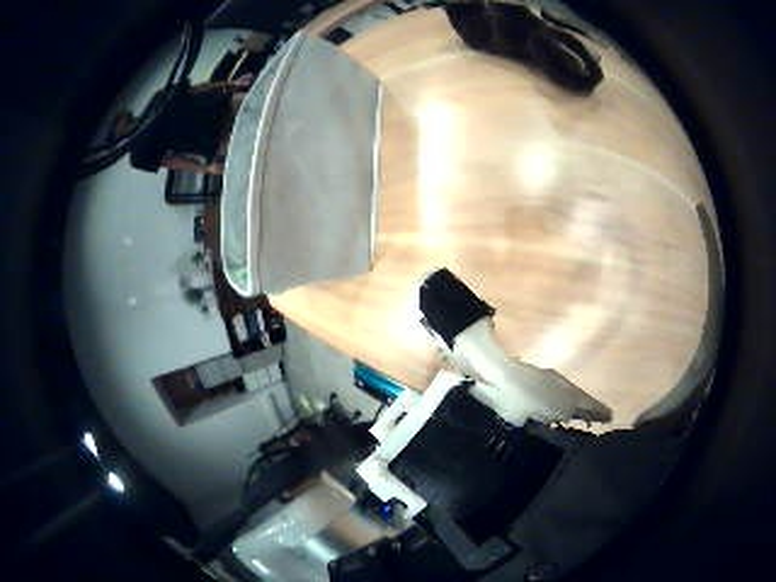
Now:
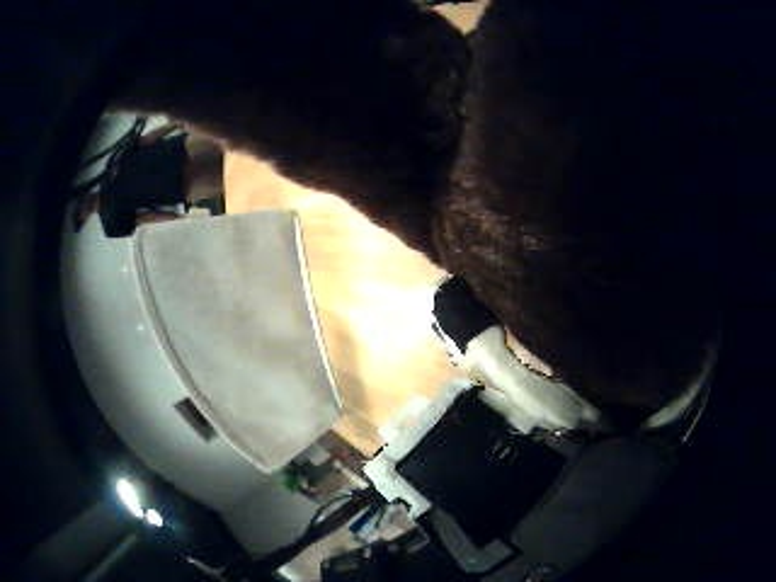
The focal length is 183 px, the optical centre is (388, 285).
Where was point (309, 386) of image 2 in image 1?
[354, 180]
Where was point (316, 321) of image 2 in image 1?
[376, 135]
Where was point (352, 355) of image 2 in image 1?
[409, 145]
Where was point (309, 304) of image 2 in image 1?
[374, 121]
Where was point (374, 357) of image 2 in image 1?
[433, 131]
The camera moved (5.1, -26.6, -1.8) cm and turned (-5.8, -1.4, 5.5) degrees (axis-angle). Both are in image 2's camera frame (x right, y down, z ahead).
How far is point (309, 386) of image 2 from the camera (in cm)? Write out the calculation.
Match in image 1: (354, 180)
Lens distortion: too large to triangulate
Estimated depth ≈ 20.1 cm
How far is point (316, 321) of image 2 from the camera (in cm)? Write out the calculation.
Match in image 1: (376, 135)
Lens distortion: too large to triangulate
Estimated depth ≈ 20.3 cm
